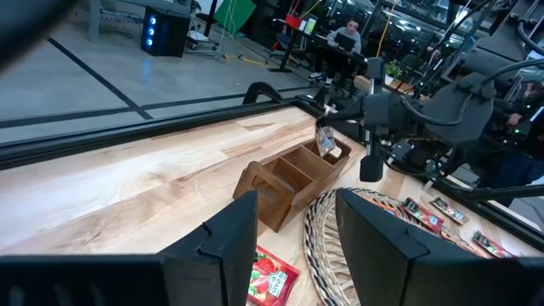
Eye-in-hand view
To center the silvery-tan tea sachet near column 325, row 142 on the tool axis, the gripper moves 0.076 meters to the right and 0.081 meters down.
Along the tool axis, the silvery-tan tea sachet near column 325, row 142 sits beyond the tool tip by 0.347 meters.
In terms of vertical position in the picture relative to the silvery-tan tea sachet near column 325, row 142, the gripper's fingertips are further down.
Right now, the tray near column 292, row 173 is 0.313 meters from the gripper tips.
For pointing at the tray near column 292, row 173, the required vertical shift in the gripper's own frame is down.
